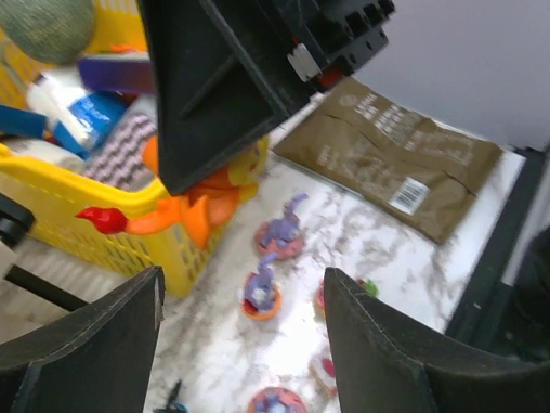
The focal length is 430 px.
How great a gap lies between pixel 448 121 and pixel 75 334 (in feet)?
2.535

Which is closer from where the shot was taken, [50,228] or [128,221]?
[128,221]

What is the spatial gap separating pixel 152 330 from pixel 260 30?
0.099 metres

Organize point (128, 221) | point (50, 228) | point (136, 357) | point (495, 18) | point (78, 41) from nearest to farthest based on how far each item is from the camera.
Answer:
point (136, 357)
point (128, 221)
point (50, 228)
point (78, 41)
point (495, 18)

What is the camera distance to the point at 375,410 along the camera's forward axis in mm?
86

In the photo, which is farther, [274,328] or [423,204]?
[423,204]

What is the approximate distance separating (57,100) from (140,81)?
12.7 centimetres

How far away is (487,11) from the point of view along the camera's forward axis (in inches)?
24.06

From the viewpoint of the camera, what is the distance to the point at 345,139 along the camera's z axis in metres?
0.623

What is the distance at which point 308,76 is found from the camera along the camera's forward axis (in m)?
0.125

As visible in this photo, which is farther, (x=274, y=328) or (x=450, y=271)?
(x=450, y=271)

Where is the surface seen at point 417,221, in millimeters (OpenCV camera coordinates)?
(189, 21, 569)

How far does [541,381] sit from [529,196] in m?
0.666

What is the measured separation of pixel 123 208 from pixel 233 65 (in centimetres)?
19.8

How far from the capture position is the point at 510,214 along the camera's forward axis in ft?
1.950

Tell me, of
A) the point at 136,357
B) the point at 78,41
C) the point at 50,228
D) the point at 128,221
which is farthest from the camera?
the point at 78,41

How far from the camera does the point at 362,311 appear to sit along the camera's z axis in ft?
0.331

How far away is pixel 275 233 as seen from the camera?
0.535 meters

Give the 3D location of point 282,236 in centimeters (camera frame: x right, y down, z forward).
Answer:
(0.8, 3.7, 51.9)

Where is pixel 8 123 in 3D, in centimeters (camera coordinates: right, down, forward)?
(-32.7, -10.2, 50.8)

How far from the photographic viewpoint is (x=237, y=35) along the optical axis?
12.3cm

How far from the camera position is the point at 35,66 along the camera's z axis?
56.5cm

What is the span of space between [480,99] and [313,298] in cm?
44.4
